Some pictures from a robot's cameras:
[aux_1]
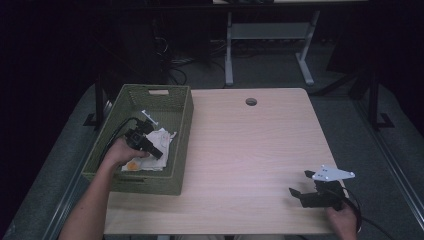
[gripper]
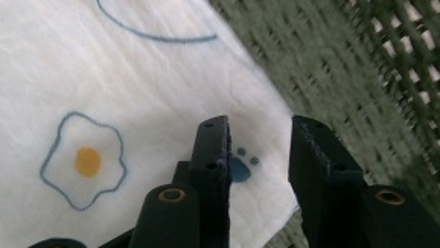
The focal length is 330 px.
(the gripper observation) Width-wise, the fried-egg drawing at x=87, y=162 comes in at 2.5 cm.
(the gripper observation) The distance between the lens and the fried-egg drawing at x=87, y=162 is 11.3 cm.
